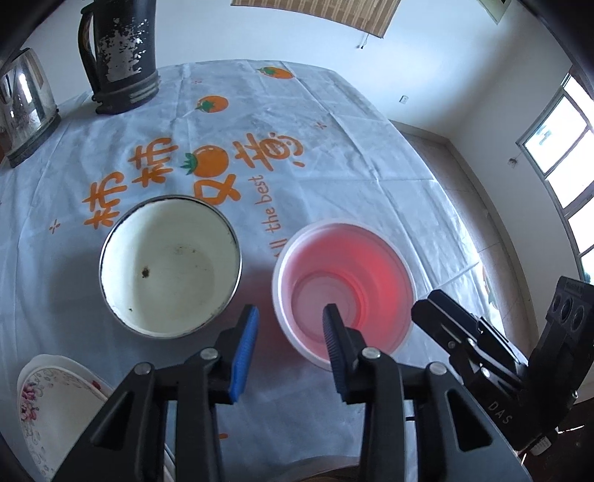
Is the spot at pixel 346,356 in excess of 20 centimetres from the lens? Reply YES or NO.
NO
Give the range difference of the spot at pixel 185,88 relative to the spot at pixel 323,227.
13.7 centimetres
Depth of the spot at pixel 346,71 from the viewer?
139.2 centimetres
Of the two, the spot at pixel 154,297 and the spot at pixel 475,231, which is closest to the camera?
the spot at pixel 154,297
What depth does the camera see the spot at pixel 269,124 at?
29.4 centimetres
what is distance between the spot at pixel 346,71 and the spot at pixel 346,356
208.8 centimetres
